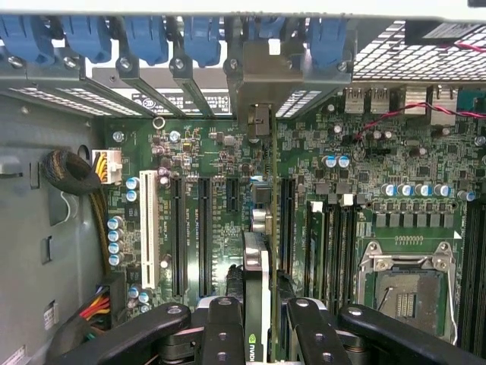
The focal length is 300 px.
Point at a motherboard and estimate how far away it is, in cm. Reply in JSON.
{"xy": [372, 209], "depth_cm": 22.7}
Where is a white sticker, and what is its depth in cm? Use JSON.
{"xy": [446, 30], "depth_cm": 8.4}
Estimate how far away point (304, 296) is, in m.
0.229
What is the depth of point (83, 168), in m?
0.187
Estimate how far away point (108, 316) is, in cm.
21.0
